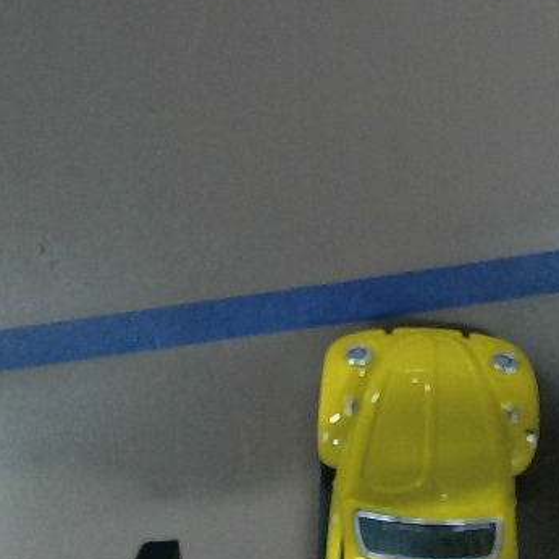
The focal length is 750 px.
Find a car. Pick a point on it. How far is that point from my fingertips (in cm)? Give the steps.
Where the fingertips would meet: at (394, 555), depth ~ 16.0 cm
Car: at (427, 409), depth ~ 16.0 cm
Ahead = object depth - fingertip depth = 16.0 - 16.0 = 0.0 cm
Right of the fingertips ~ 0.7 cm
Down from the fingertips ~ -3.2 cm
Straight-line distance = sqrt(ahead**2 + right**2 + down**2) = sqrt(0.0**2 + 0.7**2 + (-3.2)**2) = 3.3 cm
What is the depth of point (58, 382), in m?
0.186
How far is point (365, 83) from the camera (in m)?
0.174
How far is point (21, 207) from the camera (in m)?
0.180
